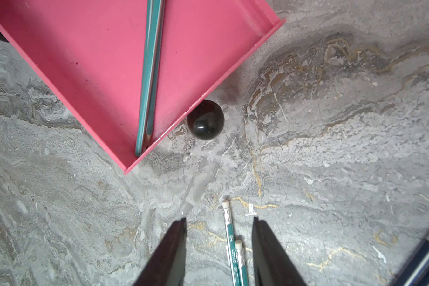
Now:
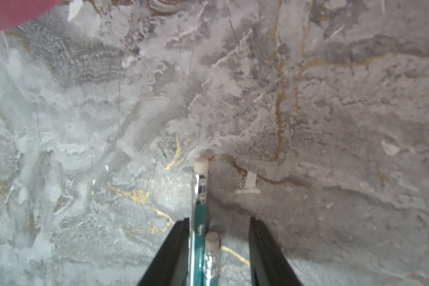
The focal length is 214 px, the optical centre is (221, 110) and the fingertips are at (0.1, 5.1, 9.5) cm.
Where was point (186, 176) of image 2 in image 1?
[220, 210]
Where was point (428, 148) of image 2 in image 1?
[325, 178]
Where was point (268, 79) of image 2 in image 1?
[247, 157]
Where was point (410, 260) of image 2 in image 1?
[338, 239]
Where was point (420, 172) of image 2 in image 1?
[326, 190]
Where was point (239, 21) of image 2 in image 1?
[229, 134]
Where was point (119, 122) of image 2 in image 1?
[185, 188]
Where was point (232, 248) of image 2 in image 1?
[250, 248]
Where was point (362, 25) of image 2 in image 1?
[280, 128]
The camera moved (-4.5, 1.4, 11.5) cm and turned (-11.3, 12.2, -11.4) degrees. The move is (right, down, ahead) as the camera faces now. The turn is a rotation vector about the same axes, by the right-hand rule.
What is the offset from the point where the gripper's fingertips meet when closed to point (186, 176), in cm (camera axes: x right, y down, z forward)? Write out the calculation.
Match in image 1: (220, 210)
Lens distortion: small, but non-square pixels can throw off triangulation
Estimated depth ≈ 10.9 cm
Right of the camera ≈ -1.8 cm
Down from the camera ≈ 3.1 cm
From the fingertips = (right, down, depth) − fingertips = (-1.8, 3.1, 10.9) − (0.1, 5.1, 9.5) = (-1.9, -2.0, 1.4) cm
Between the fingers? no
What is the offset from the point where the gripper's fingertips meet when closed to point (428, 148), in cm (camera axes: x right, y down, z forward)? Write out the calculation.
Match in image 1: (325, 178)
Lens distortion: small
Without the rotation = (325, 178) rotated by (11.3, -12.2, 11.4) degrees = (261, 143)
Disparity in x = 261 − 428 = -167 px
Pixels from centre = 261 − 221 = 40 px
Depth = (focal length × move right − pixels from centre × move ahead) / disparity = (214 × (-4.5) − 40 × 11.5) / (-167) = (-963 − 460) / (-167) = -1423 / (-167) = 8.5 cm
Right of the camera = (x − centre x) × depth / focal length = (428 − 221) × 8.5 / 214 = 8.2 cm
Down from the camera = (y − centre y) × depth / focal length = (148 − 110) × 8.5 / 214 = 1.5 cm
From the fingertips = (right, down, depth) − fingertips = (8.2, 1.5, 8.5) − (0.1, 5.1, 9.5) = (8.1, -3.6, -1.0) cm
Between the fingers? no
